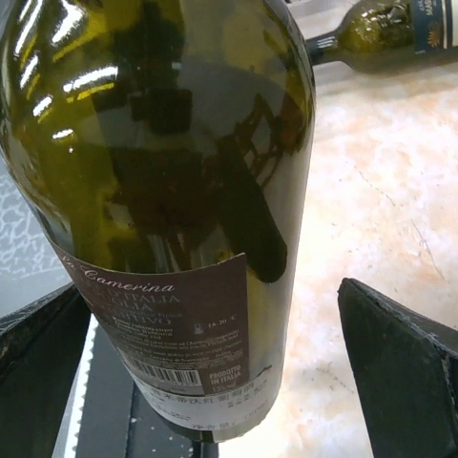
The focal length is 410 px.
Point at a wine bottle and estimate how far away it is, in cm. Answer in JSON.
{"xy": [151, 93], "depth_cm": 6.8}
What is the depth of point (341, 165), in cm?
40.4
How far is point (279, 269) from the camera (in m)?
0.100
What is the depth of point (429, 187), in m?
0.358
